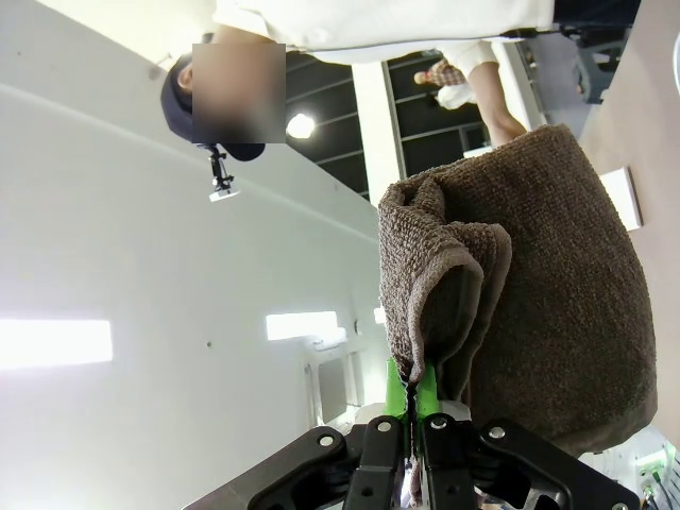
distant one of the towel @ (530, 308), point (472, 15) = Point (472, 15).
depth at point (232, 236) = 239.4 cm.
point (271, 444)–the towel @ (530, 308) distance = 255.3 cm.
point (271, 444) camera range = 236.0 cm.
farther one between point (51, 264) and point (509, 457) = Point (51, 264).
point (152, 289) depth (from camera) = 175.6 cm.
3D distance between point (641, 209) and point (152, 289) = 189.2 cm.
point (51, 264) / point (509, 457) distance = 167.9 cm.
